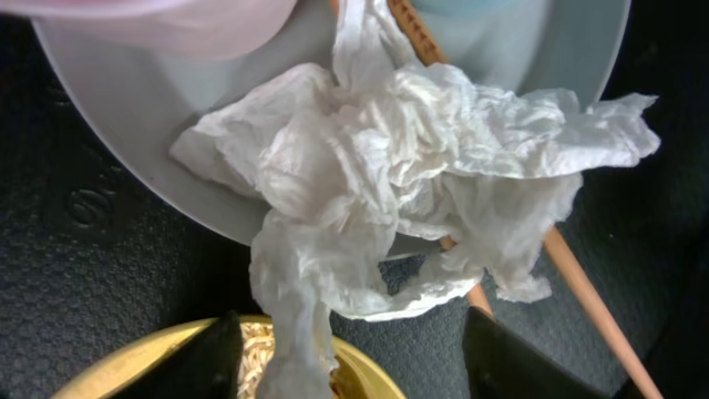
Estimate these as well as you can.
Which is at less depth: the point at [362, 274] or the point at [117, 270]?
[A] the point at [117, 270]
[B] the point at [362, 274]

[B]

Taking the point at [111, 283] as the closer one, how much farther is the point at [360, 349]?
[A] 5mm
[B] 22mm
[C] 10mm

[B]

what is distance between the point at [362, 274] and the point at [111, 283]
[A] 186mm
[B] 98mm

[B]

